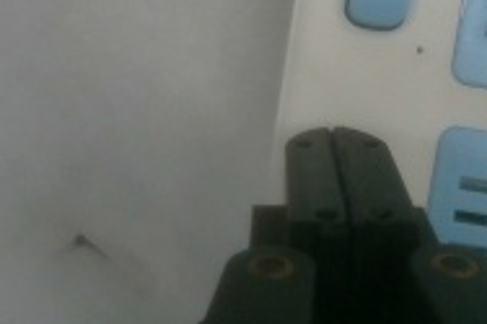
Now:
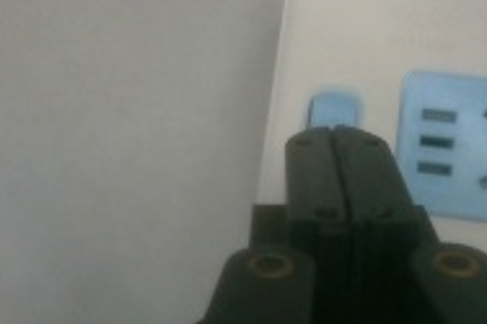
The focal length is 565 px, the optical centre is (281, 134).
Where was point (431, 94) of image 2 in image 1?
out of view
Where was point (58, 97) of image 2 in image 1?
out of view
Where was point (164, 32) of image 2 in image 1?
out of view
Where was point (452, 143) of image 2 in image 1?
out of view
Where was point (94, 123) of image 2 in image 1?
out of view
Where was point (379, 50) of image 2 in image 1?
out of view
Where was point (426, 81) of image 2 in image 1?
out of view
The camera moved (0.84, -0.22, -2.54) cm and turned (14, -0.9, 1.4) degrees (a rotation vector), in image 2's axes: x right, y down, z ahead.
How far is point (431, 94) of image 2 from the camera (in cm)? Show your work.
Same point in image 1: out of view, so can't triangulate
Depth ≈ 13.7 cm
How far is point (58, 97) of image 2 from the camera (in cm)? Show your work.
Same point in image 1: out of view, so can't triangulate
Depth ≈ 17.2 cm
